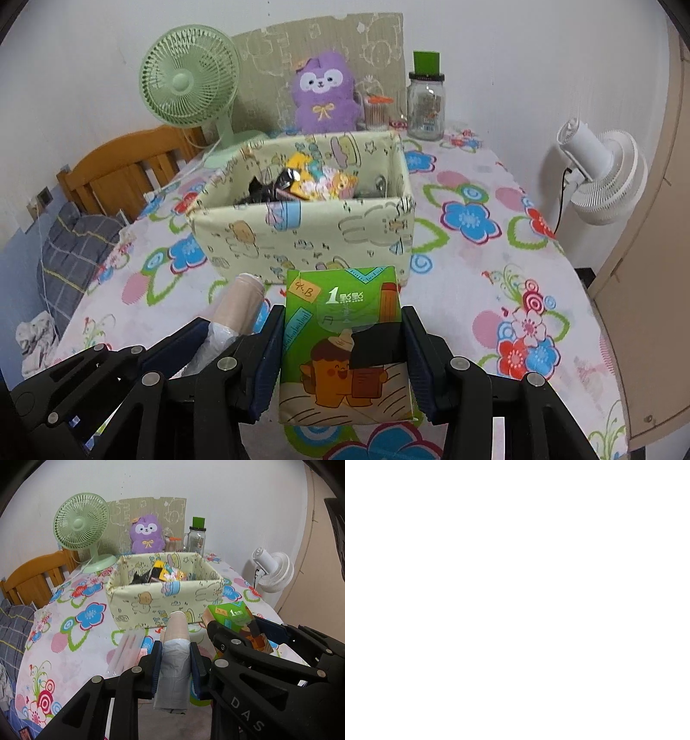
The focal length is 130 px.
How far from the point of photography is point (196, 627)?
0.854 ft

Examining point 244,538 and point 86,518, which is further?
point 244,538

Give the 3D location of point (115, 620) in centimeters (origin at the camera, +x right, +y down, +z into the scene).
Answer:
(-10.4, 1.7, 21.8)

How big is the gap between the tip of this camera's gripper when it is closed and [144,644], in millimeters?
113

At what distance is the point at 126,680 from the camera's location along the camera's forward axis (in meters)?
0.063

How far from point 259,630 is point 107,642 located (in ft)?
0.789

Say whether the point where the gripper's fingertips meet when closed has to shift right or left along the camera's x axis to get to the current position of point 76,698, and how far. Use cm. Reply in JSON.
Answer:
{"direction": "left", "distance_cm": 5.1}

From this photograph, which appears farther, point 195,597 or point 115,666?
point 195,597

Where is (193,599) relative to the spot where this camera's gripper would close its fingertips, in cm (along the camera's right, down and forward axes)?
(3.4, -5.3, 8.7)

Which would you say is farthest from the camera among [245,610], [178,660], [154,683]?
[245,610]

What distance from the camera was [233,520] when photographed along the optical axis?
1.817 feet

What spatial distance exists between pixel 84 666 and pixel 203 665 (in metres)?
0.214

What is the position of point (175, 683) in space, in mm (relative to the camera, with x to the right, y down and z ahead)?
(1, 53, 87)

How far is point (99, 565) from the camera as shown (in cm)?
44.4

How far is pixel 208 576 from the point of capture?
0.823 ft

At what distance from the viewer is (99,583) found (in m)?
0.375

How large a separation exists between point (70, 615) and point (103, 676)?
0.202 meters

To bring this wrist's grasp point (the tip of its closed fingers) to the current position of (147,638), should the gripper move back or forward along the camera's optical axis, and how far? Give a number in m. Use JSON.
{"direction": "forward", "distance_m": 0.105}

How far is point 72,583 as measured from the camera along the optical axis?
382 mm

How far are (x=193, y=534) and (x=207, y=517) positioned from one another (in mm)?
189

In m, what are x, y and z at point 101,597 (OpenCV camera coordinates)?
(-0.199, -0.037, 0.325)

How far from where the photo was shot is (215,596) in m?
0.224

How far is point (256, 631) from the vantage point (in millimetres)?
113

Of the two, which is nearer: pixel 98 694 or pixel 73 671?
pixel 98 694

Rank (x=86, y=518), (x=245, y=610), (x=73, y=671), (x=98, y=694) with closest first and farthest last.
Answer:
(x=98, y=694) < (x=245, y=610) < (x=73, y=671) < (x=86, y=518)

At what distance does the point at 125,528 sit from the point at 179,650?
0.628 metres
